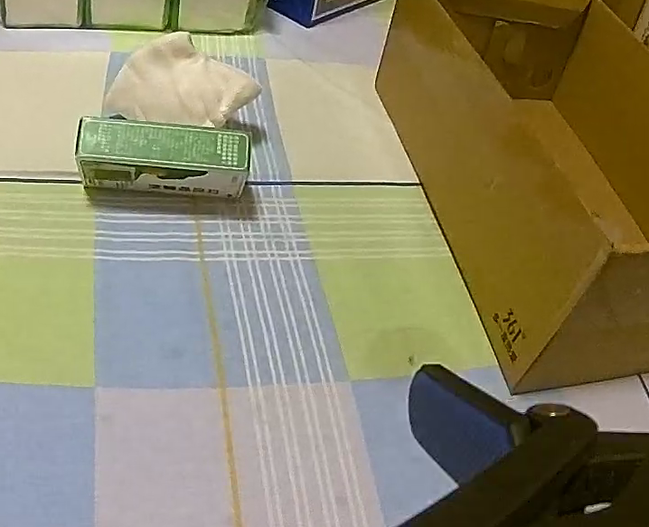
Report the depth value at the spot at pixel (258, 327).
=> 40.7cm
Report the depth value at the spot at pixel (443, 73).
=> 48.3cm
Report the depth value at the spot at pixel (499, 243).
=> 42.6cm
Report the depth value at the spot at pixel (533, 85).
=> 65.8cm
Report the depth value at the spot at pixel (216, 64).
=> 47.6cm
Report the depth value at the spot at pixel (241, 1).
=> 60.7cm
